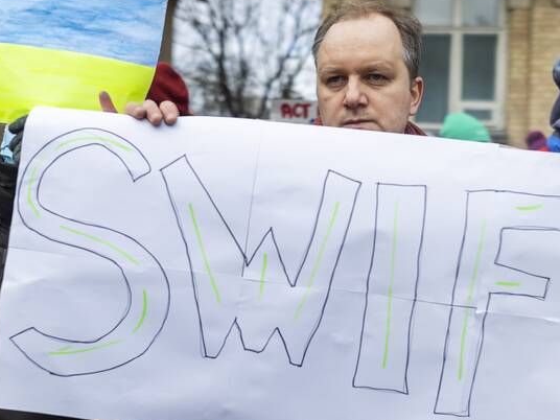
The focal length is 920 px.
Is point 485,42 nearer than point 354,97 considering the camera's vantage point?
No

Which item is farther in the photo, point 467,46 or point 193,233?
point 467,46

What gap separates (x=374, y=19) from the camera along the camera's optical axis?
6.16 ft

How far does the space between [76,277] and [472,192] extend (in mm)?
744

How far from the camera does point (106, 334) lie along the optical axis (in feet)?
5.51

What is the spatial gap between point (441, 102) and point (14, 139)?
10.5 meters

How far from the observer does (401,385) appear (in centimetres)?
167

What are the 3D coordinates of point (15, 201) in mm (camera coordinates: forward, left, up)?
(1699, 496, 17)

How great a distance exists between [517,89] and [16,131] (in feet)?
33.6

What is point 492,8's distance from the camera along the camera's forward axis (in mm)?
11688

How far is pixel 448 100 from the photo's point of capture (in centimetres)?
1178

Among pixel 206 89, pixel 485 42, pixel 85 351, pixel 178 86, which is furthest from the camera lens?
pixel 206 89

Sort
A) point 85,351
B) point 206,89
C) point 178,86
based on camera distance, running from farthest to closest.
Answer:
point 206,89 → point 178,86 → point 85,351

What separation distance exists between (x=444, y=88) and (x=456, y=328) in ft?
34.1

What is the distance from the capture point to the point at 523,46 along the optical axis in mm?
11345

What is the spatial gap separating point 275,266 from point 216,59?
63.8ft

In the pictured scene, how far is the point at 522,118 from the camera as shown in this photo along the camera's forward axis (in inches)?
442

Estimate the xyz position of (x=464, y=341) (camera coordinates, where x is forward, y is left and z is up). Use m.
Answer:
(1.68, -0.33, -0.24)

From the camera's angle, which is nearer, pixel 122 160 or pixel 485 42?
pixel 122 160

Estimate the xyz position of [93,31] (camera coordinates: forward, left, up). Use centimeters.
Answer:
(176, 36, 34)

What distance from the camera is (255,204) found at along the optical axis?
5.64 feet

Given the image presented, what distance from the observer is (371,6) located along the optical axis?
191cm

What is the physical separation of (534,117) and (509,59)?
0.87m
